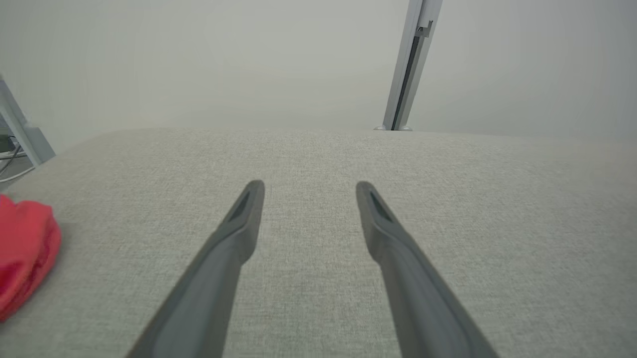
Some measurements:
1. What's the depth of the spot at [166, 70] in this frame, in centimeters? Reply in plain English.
From the lens, the spot at [166, 70] is about 56.8 cm away.
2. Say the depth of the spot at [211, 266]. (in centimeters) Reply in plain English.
In camera coordinates, the spot at [211, 266] has a depth of 6.5 cm.
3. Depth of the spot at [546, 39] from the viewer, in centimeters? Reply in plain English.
From the lens, the spot at [546, 39] is about 56.5 cm away.
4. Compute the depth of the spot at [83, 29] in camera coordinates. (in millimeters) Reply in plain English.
The depth of the spot at [83, 29] is 505 mm.
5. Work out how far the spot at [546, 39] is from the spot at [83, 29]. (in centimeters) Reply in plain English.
The distance of the spot at [546, 39] from the spot at [83, 29] is about 108.2 cm.
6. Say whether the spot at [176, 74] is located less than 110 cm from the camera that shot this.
Yes
